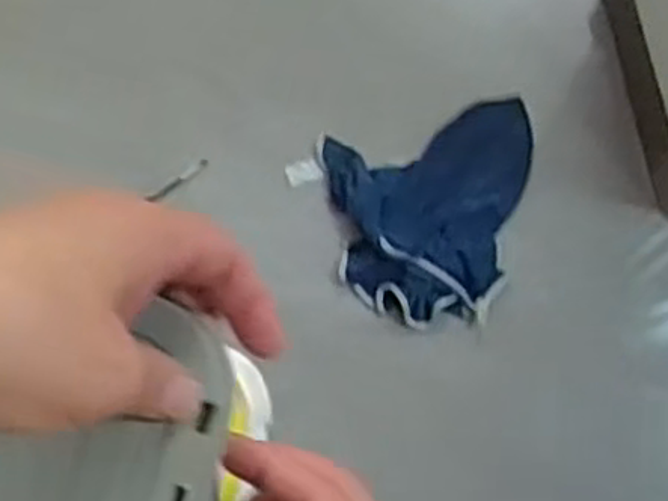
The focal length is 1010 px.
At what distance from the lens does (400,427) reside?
121.3 centimetres

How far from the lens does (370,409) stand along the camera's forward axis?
48.02 inches

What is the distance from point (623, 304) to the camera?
153.3cm

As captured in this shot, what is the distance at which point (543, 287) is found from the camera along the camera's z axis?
118.4cm

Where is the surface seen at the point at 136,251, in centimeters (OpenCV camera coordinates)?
(-5.2, 0.0, 26.7)

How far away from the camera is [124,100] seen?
1.640m

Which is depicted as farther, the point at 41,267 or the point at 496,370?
the point at 496,370

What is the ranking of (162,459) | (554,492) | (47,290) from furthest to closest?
(554,492) → (162,459) → (47,290)

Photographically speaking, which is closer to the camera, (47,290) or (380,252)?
(47,290)

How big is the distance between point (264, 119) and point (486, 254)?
321mm

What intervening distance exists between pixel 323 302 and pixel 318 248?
0.066m

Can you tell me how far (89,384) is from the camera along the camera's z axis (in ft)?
0.830

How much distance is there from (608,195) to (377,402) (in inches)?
17.57

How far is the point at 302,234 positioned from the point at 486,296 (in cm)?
23.5

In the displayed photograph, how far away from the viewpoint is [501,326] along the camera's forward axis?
3.919ft

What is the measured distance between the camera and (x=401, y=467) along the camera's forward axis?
1.204 m

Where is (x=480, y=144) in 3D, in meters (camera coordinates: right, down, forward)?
(0.183, -0.133, 1.260)

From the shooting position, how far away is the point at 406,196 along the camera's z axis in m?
1.223

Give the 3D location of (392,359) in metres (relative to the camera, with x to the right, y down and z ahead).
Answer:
(0.071, 0.132, 1.219)

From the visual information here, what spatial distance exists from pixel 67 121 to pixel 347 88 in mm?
614

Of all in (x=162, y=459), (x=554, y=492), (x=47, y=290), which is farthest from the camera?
(x=554, y=492)

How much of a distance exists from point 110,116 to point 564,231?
752 millimetres
